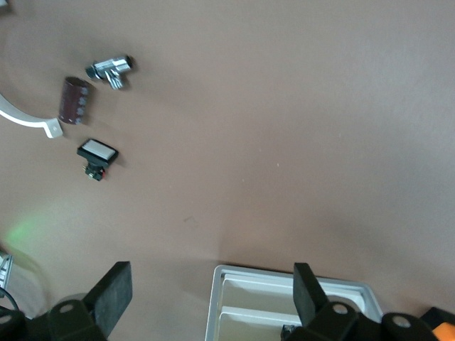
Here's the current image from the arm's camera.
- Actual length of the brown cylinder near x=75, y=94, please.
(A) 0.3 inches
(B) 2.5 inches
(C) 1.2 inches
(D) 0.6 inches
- B
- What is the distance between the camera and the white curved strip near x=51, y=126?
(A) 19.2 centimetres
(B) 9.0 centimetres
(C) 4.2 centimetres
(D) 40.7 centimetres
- D
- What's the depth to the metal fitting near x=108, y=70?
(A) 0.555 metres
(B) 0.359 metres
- B
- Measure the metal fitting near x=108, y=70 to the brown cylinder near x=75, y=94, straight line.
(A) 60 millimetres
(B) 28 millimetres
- A
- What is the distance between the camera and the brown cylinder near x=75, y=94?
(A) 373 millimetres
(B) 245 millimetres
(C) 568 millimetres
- A
